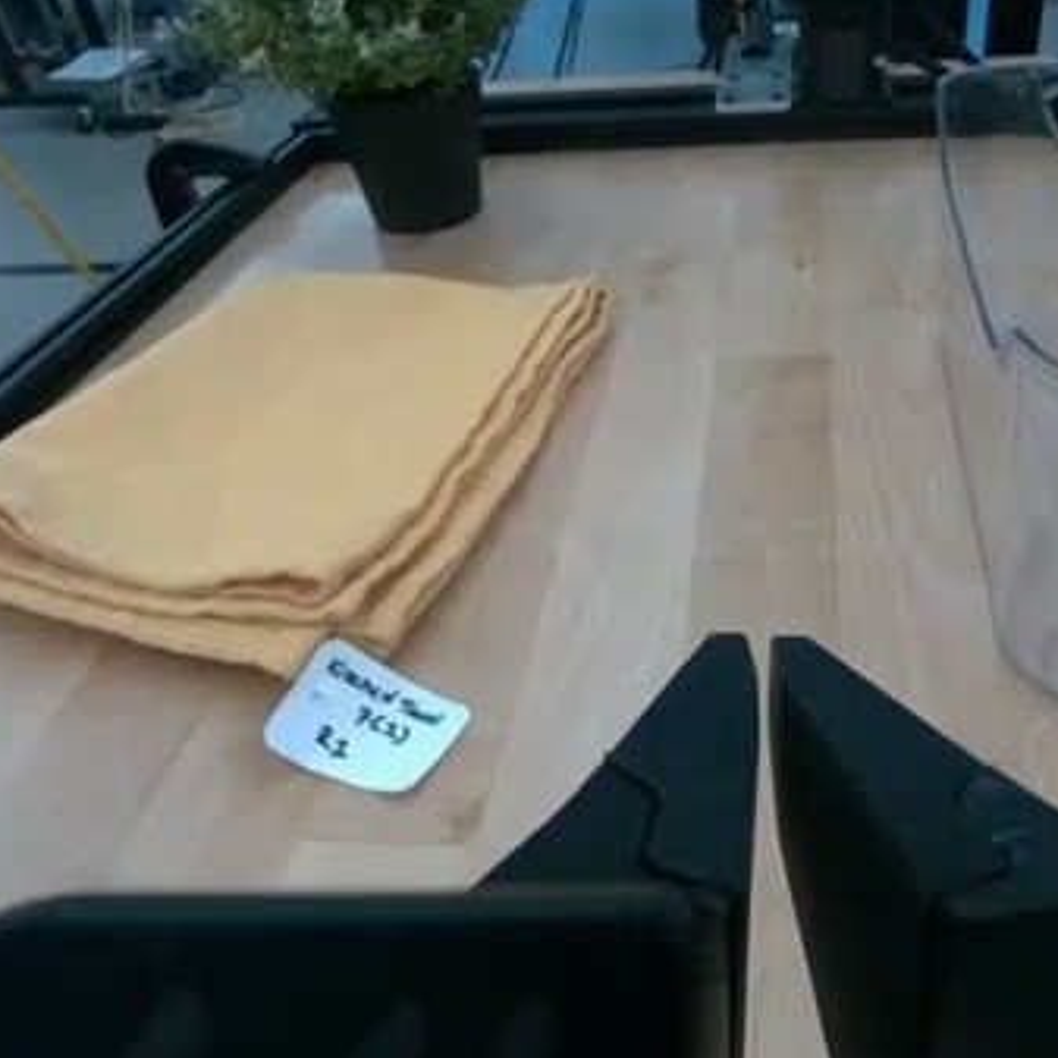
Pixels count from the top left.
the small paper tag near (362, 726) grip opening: 3 cm
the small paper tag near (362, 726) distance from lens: 29 cm
